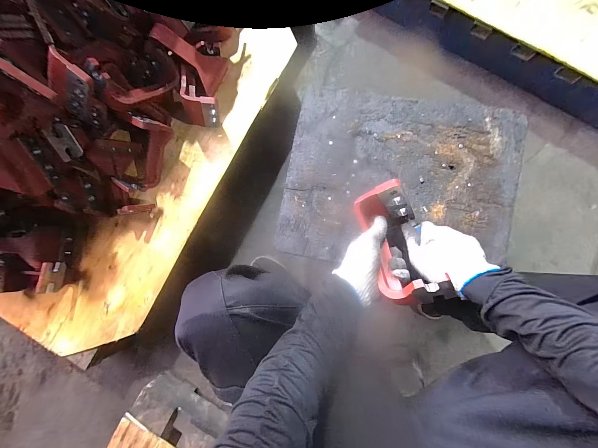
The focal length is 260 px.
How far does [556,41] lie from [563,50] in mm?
27

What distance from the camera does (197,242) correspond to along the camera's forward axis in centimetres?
66.6

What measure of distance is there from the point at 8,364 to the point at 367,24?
1.521 metres

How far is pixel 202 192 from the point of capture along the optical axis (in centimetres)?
65.1

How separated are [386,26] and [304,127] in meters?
0.554

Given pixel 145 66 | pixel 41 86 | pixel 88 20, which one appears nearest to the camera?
pixel 41 86

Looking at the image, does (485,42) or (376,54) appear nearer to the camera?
(485,42)

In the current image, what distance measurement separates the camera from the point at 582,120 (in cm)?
71.8

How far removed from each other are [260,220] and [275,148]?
0.226 m

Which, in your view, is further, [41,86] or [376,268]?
[41,86]

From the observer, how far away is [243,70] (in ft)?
2.273

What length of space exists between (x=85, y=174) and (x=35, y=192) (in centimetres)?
12.3

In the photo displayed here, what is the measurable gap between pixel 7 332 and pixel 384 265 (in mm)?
1160

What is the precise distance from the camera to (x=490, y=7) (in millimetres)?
660

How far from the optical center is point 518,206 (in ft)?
2.380

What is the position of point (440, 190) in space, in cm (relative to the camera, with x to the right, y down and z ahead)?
(26.7, -6.2, 48.9)

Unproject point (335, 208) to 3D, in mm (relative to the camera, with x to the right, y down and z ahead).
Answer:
(70, -29, 501)

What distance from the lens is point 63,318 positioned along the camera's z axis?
0.660 m

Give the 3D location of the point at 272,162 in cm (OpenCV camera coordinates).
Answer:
(-8.2, -18.9, 79.3)

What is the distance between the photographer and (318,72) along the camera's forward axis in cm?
82.4

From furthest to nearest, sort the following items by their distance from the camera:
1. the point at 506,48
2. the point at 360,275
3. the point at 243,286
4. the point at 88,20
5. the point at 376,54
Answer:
1. the point at 376,54
2. the point at 506,48
3. the point at 88,20
4. the point at 360,275
5. the point at 243,286

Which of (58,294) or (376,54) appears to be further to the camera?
(376,54)

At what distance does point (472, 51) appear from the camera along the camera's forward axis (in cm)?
73.1
